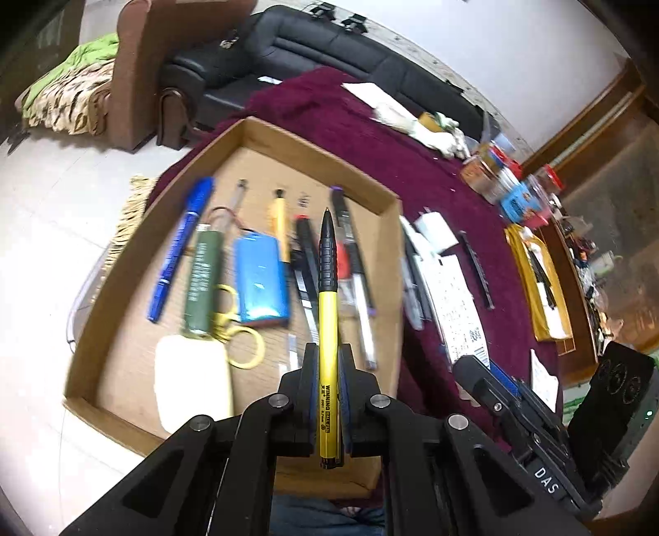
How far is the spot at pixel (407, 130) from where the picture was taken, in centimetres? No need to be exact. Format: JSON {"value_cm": 54}
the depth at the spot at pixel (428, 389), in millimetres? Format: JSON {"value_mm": 232}
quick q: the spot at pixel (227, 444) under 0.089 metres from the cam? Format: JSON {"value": true}
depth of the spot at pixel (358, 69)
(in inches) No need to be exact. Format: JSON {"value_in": 45}
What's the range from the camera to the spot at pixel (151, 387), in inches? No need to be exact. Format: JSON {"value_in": 5}
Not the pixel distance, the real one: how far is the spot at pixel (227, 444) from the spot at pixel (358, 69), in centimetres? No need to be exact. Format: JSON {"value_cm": 164}
